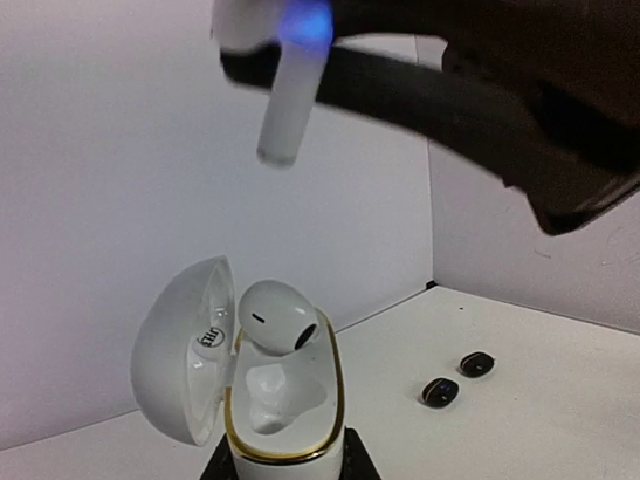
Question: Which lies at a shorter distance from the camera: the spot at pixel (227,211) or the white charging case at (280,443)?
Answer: The white charging case at (280,443).

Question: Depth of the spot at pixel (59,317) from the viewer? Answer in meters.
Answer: Around 0.482m.

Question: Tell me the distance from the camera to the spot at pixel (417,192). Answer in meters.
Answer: Around 0.941m.

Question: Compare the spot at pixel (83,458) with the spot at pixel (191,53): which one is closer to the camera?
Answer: The spot at pixel (83,458).

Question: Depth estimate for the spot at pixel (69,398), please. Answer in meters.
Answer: Around 0.499m.

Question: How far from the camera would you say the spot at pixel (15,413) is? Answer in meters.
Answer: Around 0.442m.

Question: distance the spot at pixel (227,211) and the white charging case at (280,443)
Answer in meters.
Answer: Around 0.595m.

